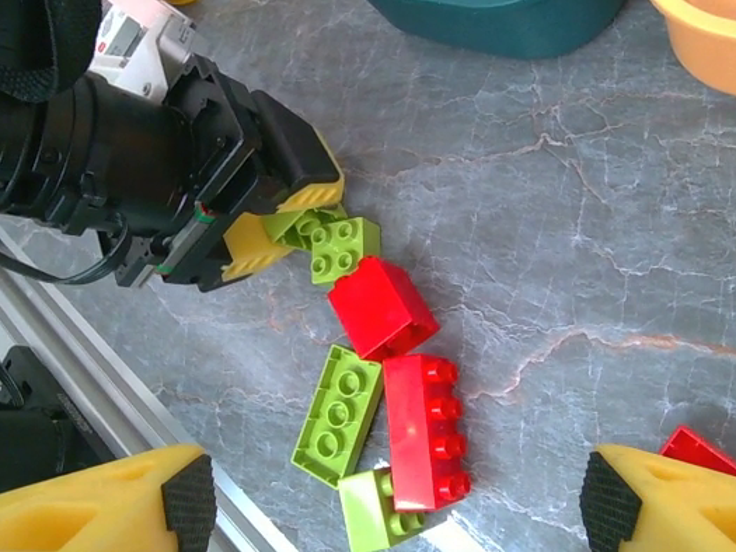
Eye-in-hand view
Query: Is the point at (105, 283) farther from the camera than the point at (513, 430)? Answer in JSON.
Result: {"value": true}
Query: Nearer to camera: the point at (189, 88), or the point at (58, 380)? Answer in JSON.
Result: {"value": "point at (189, 88)"}
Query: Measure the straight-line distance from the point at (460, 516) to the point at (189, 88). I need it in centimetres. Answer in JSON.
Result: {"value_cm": 21.9}
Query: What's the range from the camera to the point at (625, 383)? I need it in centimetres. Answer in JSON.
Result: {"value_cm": 22.0}
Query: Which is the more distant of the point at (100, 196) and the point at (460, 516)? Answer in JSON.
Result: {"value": "point at (460, 516)"}
